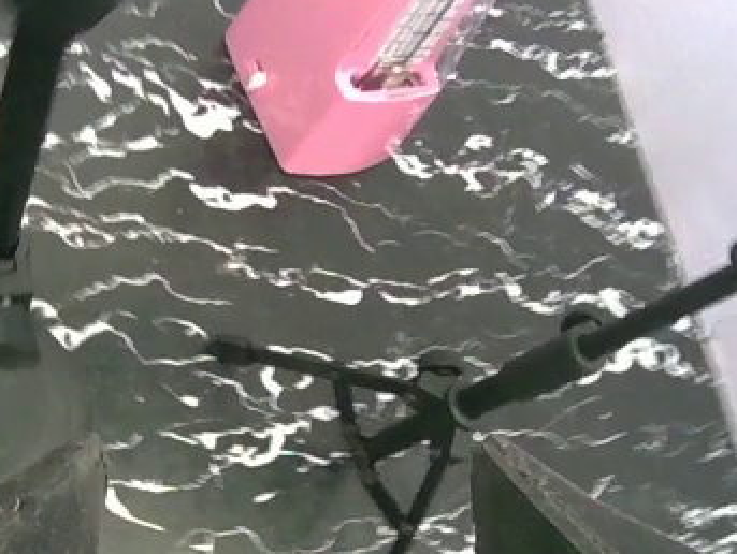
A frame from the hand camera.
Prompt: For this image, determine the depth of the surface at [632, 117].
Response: 76 cm.

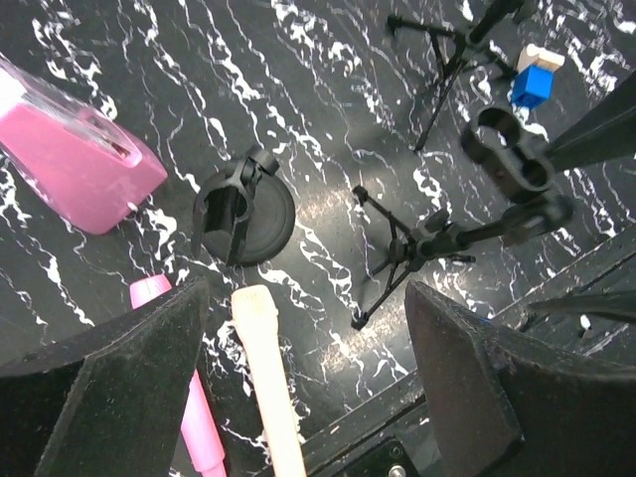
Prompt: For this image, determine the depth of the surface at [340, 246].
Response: 46 cm.

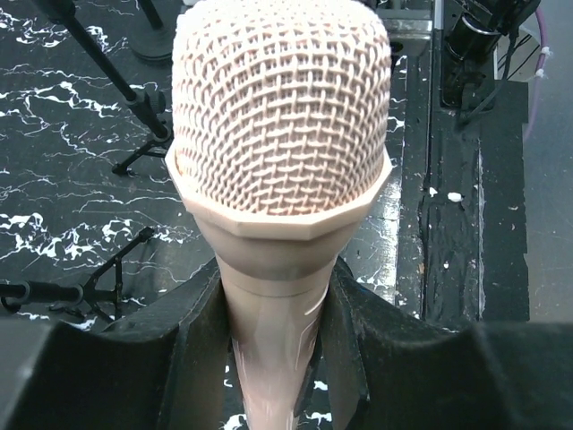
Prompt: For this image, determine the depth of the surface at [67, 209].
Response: 49 cm.

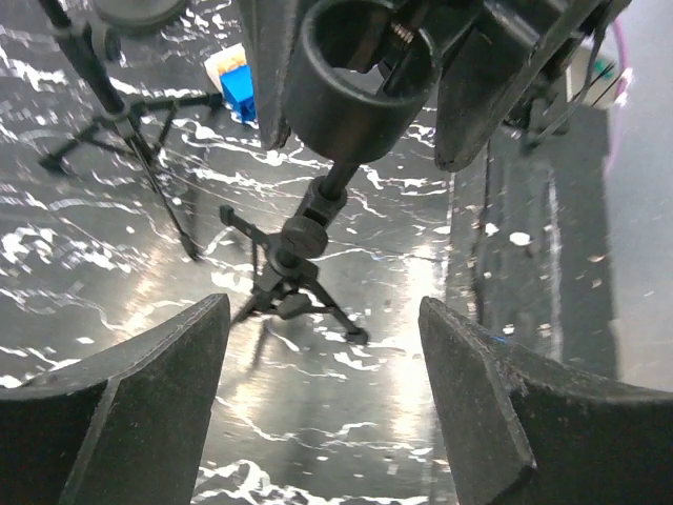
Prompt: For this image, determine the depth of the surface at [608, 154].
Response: 43 cm.

